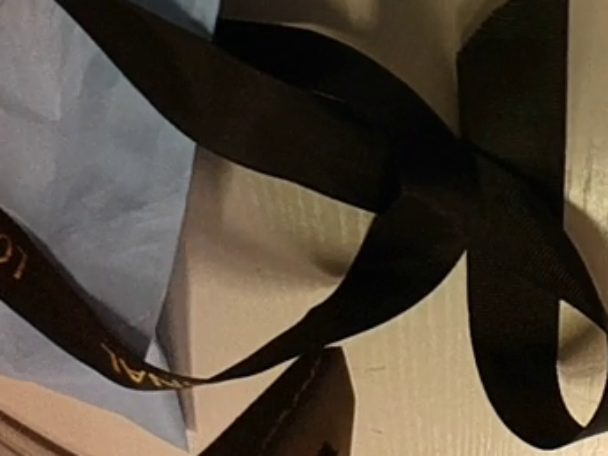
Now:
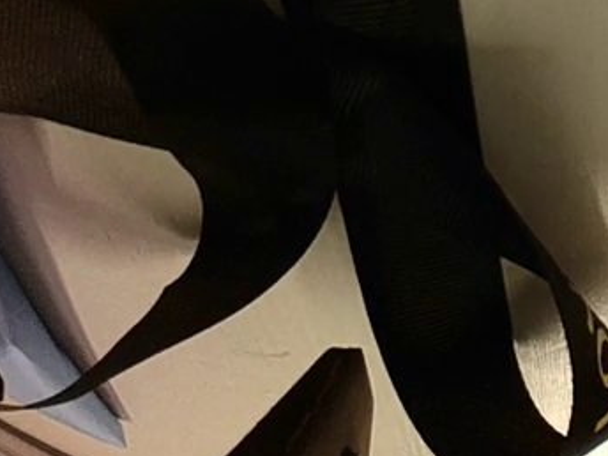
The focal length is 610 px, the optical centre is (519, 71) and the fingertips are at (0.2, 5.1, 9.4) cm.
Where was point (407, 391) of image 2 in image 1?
[485, 373]
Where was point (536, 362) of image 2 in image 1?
[566, 382]
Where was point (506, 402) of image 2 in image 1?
[548, 394]
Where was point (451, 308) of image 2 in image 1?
[524, 333]
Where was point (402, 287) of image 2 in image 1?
[496, 318]
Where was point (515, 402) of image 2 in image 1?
[553, 395]
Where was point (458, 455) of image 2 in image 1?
[516, 420]
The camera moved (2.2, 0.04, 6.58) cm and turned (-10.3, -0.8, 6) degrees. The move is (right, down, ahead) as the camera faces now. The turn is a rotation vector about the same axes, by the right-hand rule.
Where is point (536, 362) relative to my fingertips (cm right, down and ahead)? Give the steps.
Match in image 1: (566, 382)
Lens distortion: too large to triangulate
Depth ~ 11.3 cm
Right of the camera ~ 0.3 cm
Down from the camera ~ 5.8 cm
From the fingertips = (right, down, depth) - fingertips = (0.3, 5.8, 11.3) - (0.2, 5.1, 9.4) = (0.1, 0.7, 1.9) cm
Between the fingers? maybe
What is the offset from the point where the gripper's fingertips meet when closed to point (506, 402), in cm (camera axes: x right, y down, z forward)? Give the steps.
Match in image 1: (548, 394)
Lens distortion: too large to triangulate
Depth ~ 10.4 cm
Right of the camera ~ -0.2 cm
Down from the camera ~ 6.3 cm
From the fingertips = (right, down, depth) - fingertips = (-0.2, 6.3, 10.4) - (0.2, 5.1, 9.4) = (-0.4, 1.2, 1.0) cm
Between the fingers? maybe
